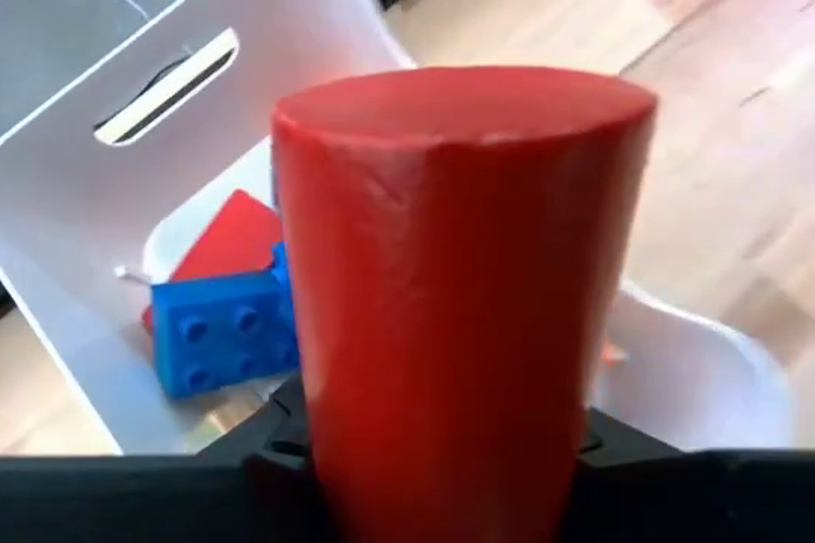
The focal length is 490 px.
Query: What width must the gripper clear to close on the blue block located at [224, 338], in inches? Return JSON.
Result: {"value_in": 1.6}
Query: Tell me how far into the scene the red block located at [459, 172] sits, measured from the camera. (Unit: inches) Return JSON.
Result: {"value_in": 1.6}
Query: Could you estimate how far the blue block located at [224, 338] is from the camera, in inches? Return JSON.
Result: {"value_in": 5.9}
